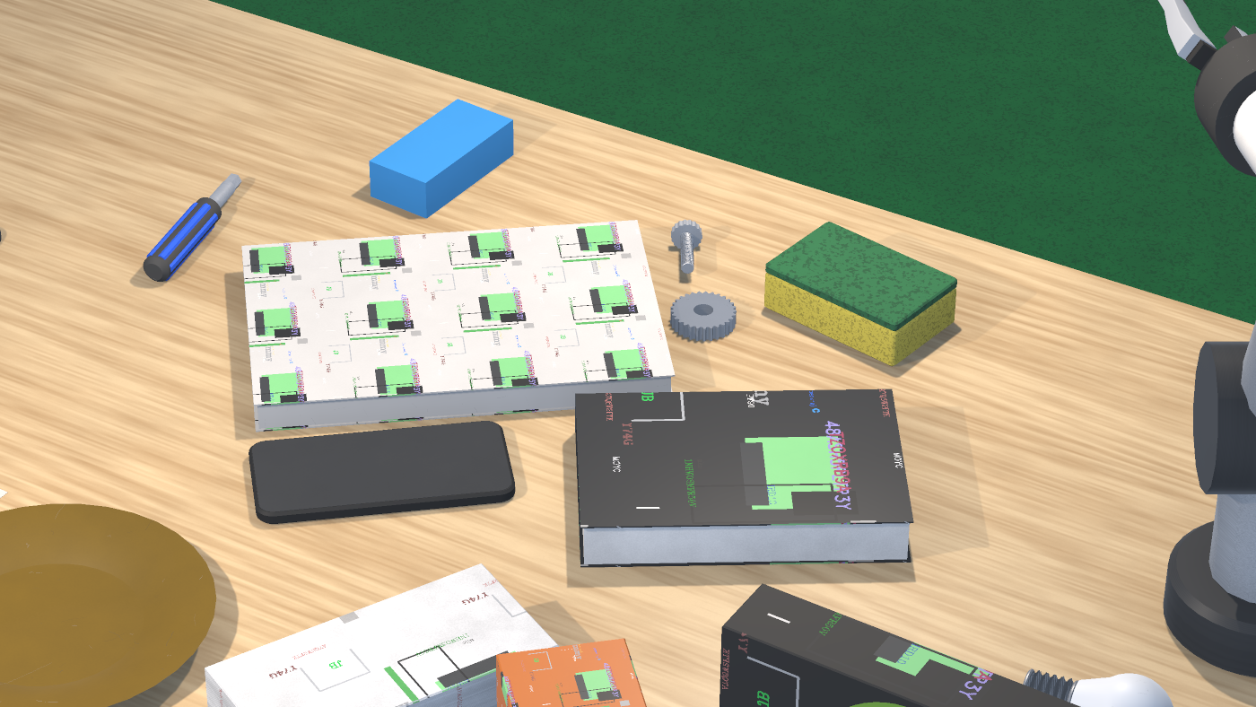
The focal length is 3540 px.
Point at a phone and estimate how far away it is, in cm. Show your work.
Pixel: (380, 472)
Endpoints: (252, 483), (510, 460)
Size in the image = √((510 - 252)² + (483 - 460)²) = 259 px
Actual size ≈ 14.5 cm
Distance = focal length × actual size / size in the image = 3540 × 14.5 / 259 = 198.2 cm
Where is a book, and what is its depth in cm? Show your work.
Pixel: (450, 324)
Endpoints: (249, 338), (658, 309)
Size in the image = √((658 - 249)² + (338 - 309)²) = 410 px
Actual size ≈ 24.1 cm
Distance = focal length × actual size / size in the image = 3540 × 24.1 / 410 = 208.1 cm
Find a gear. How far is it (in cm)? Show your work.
Pixel: (702, 316)
Endpoints: (670, 316), (736, 316)
Size in the image = 736 - 670 = 66 px
Actual size ≈ 3.9 cm
Distance = focal length × actual size / size in the image = 3540 × 3.9 / 66 = 209.2 cm
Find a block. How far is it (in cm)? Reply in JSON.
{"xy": [441, 158], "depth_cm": 221.4}
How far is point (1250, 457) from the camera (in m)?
1.78
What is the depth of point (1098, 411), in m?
2.04
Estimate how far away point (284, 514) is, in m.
1.95
